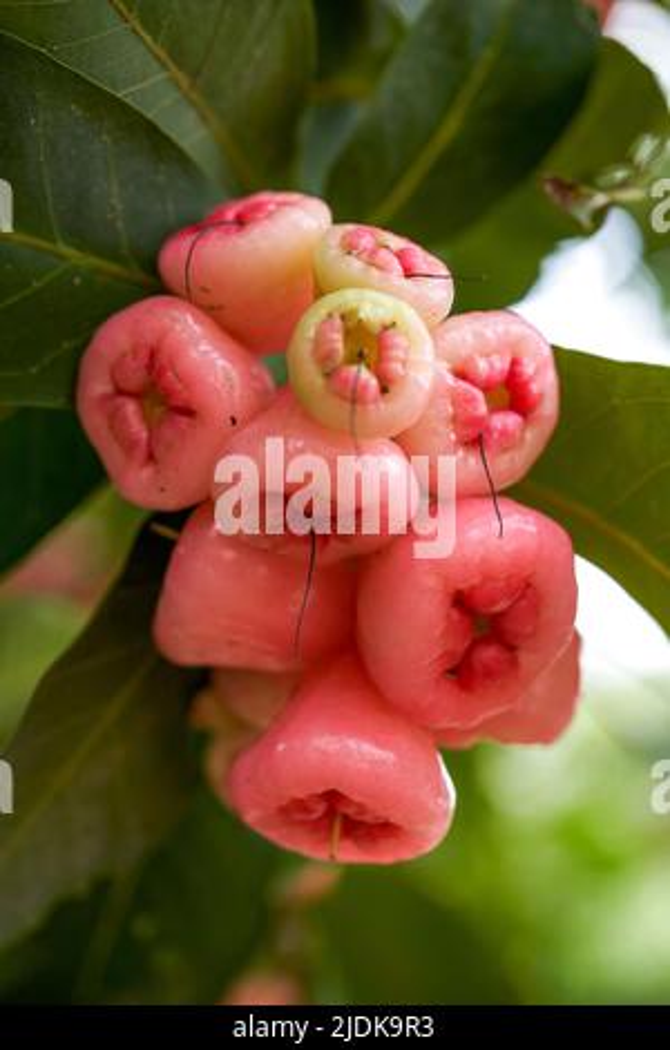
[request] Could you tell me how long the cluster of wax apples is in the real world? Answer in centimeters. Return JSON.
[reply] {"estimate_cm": 14.0}
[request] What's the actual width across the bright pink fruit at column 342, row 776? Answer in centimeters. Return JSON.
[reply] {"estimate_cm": 4.4}
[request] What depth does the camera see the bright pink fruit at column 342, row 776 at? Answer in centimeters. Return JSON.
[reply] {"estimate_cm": 49.2}
